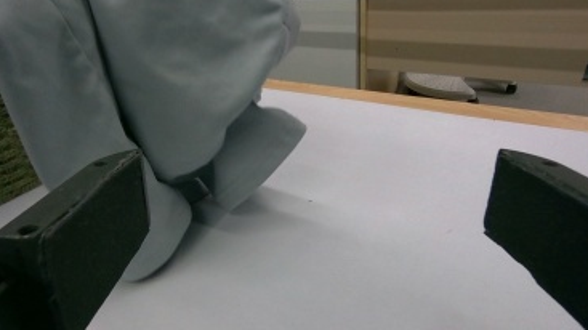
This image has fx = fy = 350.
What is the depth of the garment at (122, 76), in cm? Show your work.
Physical span: about 18.1 cm
Endpoints: (15, 126), (290, 0)
Span in pixels = sqrt((290 - 15)^2 + (126 - 0)^2) = 302 px
Distance from the camera = focal length * physical span / span in pixels = 350 * 18.1 / 302 = 21.0 cm
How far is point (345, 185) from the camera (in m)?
0.33
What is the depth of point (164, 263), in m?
0.25
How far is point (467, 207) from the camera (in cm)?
29.0
